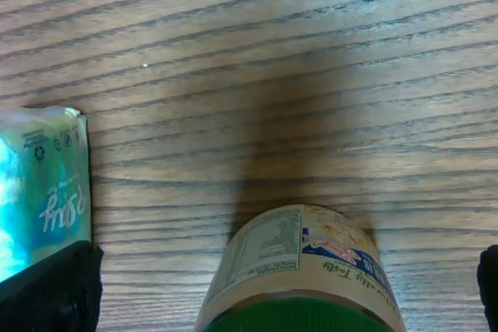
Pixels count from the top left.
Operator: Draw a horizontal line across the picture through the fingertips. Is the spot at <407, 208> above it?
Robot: Yes.
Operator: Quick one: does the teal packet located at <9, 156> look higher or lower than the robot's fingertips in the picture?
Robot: The teal packet located at <9, 156> is higher in the picture.
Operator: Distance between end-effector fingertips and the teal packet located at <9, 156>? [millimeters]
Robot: Distance is 86 mm.
